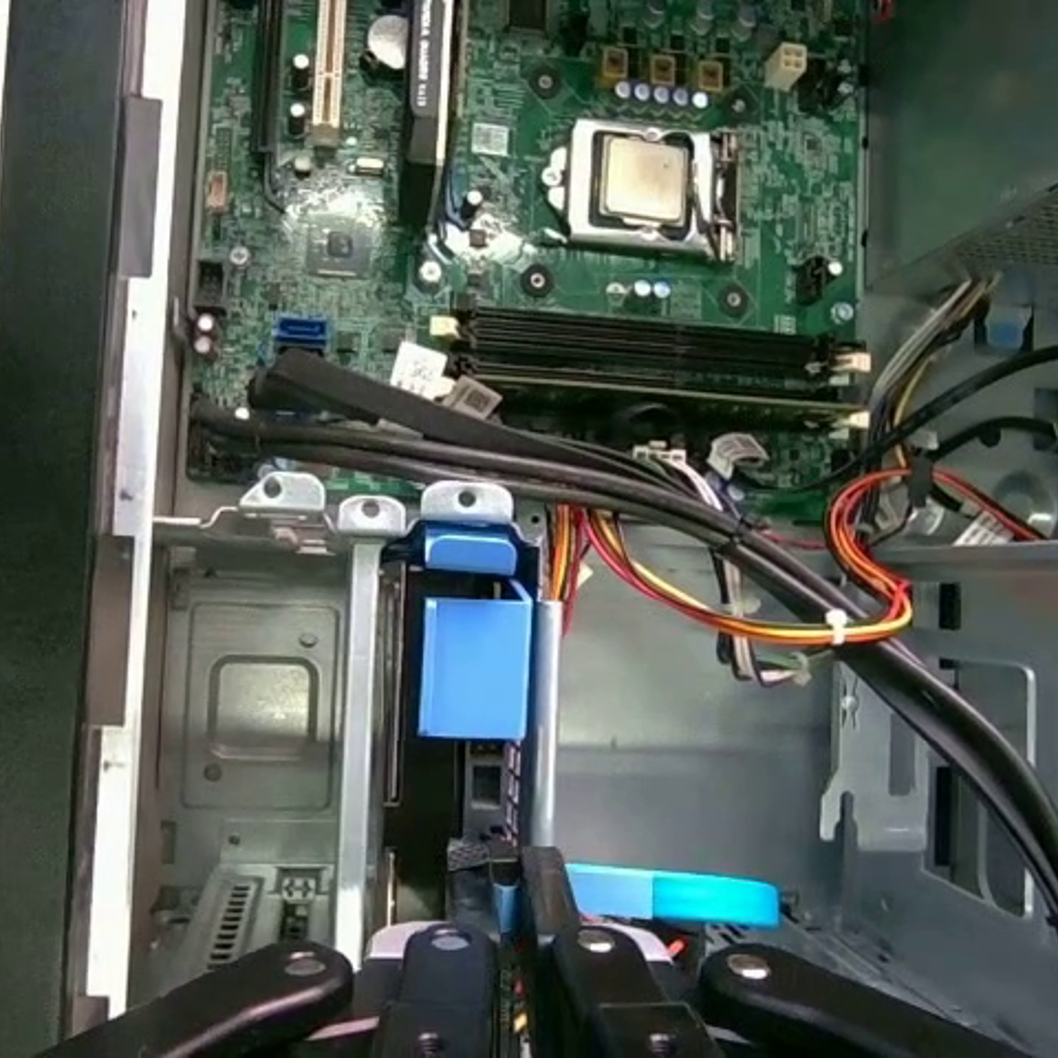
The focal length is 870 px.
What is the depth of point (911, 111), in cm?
31.6
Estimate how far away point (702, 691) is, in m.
0.331
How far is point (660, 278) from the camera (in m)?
0.318
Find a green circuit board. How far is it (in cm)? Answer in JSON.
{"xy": [305, 236], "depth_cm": 30.2}
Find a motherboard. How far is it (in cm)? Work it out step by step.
Position in the image: (585, 203)
Edges: (195, 242), (858, 242)
Apparent size = 858 − 195 = 663 px
Real size ≈ 24.6 cm
Distance = focal length × real size ÷ apparent size = 870 × 24.6 ÷ 663 = 32.3 cm
